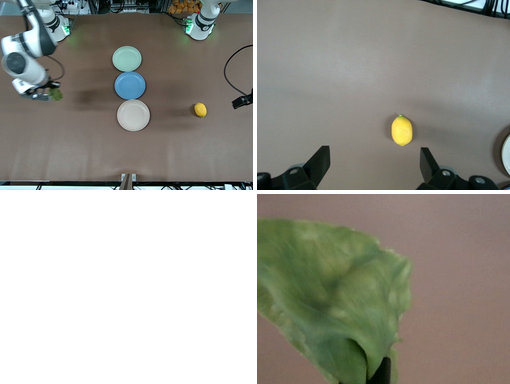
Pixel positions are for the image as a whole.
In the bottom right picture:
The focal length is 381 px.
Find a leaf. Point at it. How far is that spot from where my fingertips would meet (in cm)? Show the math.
Where the fingertips would meet: pixel (367, 375), depth ≈ 16.4 cm
Leaf: pixel (321, 295), depth ≈ 14.8 cm
Forward = object depth - fingertip depth = 14.8 - 16.4 = -1.6 cm
Right of the fingertips ≈ -1.7 cm
Down from the fingertips ≈ -3.7 cm
Straight-line distance = sqrt(forward^2 + right^2 + down^2) = sqrt((-1.6)^2 + (-1.7)^2 + (-3.7)^2) = 4.4 cm
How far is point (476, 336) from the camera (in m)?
0.41
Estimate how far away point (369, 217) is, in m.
0.36
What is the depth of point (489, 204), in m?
0.37
